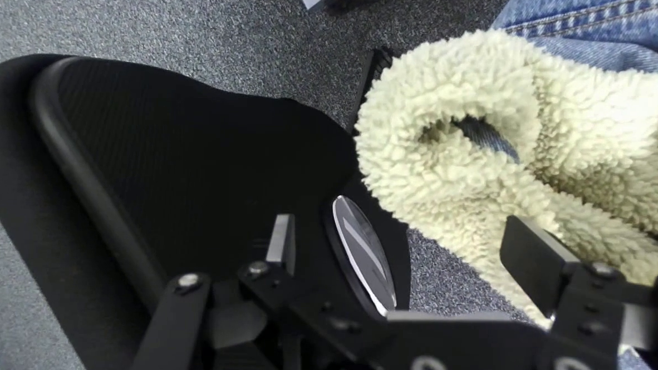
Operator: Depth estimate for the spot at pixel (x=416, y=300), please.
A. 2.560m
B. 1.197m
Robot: B
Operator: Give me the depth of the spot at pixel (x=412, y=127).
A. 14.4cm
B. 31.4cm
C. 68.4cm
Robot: A
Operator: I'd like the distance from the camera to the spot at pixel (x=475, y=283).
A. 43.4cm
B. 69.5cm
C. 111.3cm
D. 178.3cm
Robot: C
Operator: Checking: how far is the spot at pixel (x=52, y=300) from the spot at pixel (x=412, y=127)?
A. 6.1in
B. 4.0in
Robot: A
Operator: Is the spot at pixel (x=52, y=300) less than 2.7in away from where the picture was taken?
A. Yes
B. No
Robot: B
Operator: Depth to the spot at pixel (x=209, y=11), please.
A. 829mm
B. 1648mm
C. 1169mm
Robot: C
